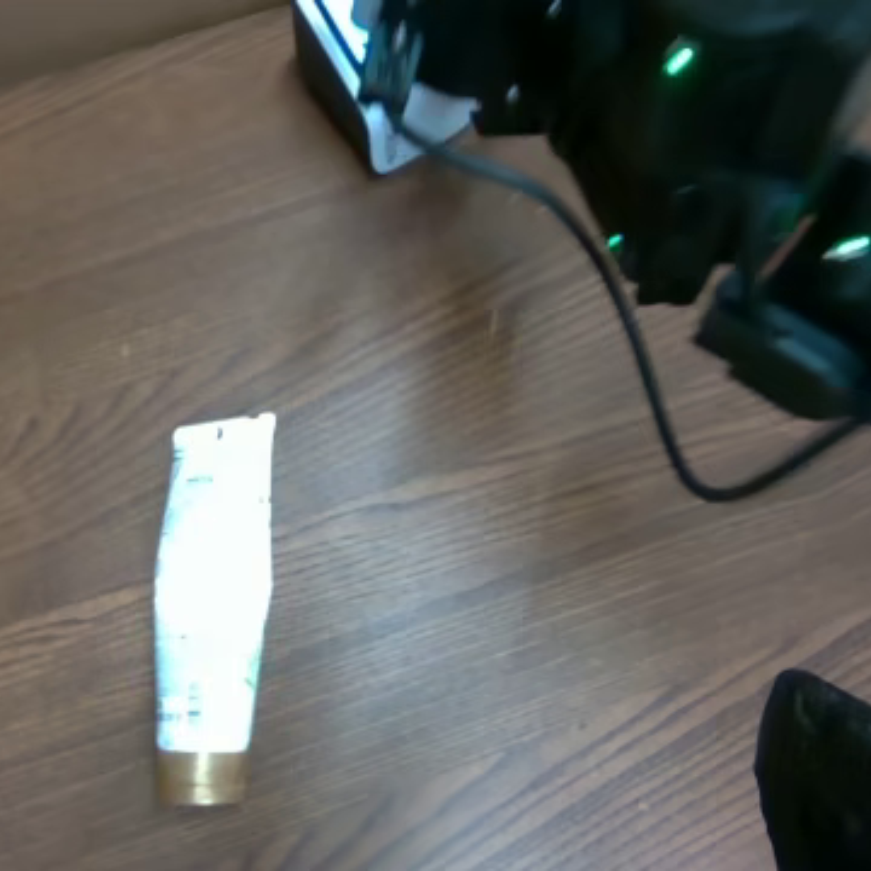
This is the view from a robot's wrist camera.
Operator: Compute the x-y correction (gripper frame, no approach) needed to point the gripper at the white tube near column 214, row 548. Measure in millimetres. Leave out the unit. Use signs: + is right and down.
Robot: -67, 181
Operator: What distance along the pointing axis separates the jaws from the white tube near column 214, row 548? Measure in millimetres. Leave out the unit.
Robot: 303
